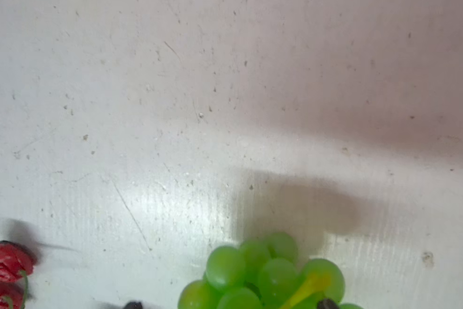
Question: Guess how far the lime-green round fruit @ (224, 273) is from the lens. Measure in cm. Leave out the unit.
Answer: 13.4

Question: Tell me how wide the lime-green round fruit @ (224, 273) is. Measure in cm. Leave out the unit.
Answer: 1.7

